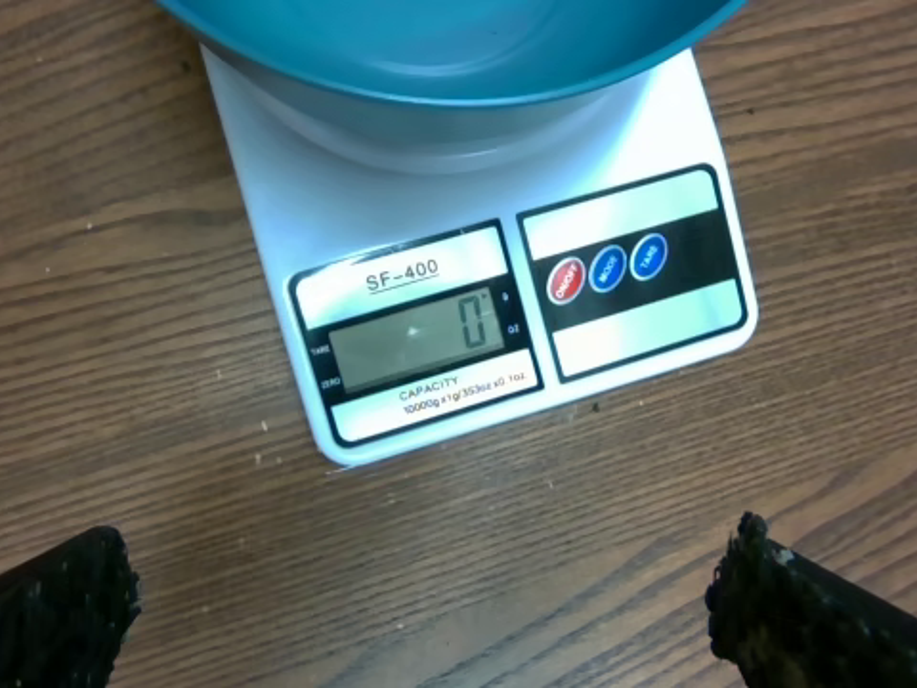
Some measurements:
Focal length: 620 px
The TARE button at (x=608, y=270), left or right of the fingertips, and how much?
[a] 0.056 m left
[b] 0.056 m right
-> b
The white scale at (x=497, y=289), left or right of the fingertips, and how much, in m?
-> 0.020 m right
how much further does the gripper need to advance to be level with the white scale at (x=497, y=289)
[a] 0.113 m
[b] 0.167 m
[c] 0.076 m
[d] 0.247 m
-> a
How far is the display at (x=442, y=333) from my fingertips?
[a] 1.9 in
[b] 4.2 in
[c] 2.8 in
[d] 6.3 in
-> b
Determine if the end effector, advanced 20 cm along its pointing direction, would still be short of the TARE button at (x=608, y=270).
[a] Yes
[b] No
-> b
